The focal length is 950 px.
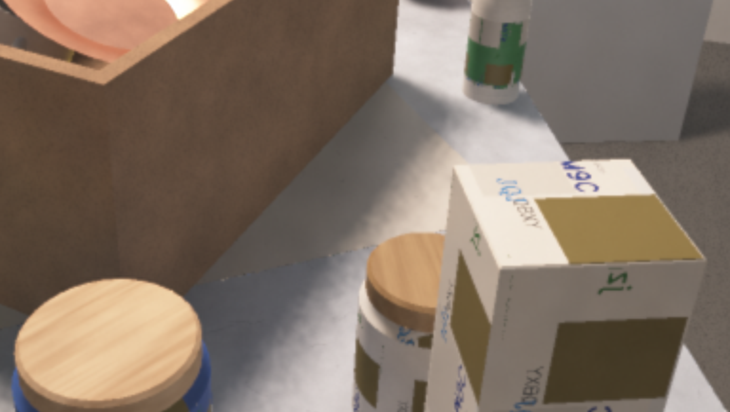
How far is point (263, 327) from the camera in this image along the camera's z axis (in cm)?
56.0

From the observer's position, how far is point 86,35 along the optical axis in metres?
0.59

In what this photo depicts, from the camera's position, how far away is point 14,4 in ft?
1.84

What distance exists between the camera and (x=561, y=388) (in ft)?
1.16

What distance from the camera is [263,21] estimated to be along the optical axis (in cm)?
57.3

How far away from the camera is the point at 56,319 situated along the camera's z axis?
0.40 m

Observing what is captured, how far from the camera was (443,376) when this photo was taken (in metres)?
0.40
